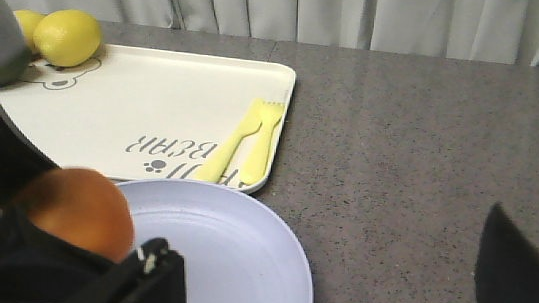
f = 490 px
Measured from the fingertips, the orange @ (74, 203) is 16.2cm away.
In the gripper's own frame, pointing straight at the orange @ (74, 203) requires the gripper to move down.
